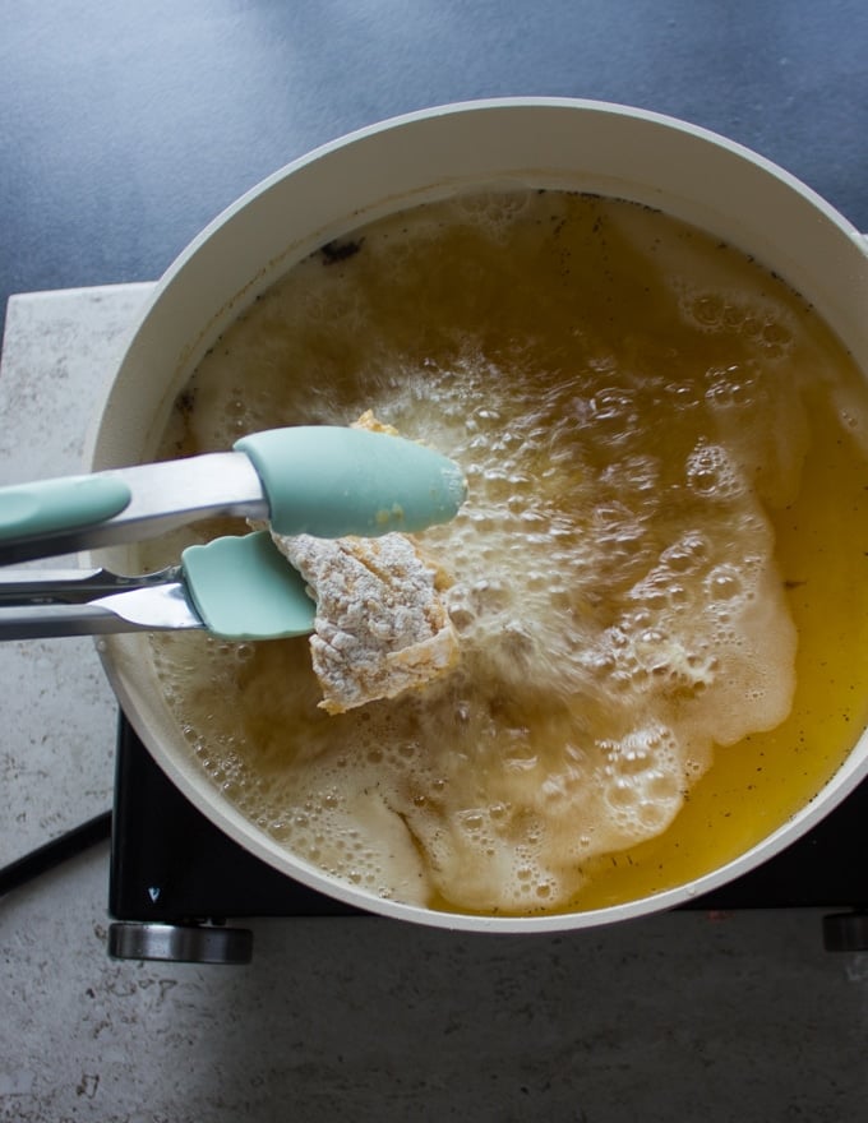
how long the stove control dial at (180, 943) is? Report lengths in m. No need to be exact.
It's about 0.05 m long.

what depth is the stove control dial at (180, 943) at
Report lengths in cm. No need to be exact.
Its depth is about 56 cm.

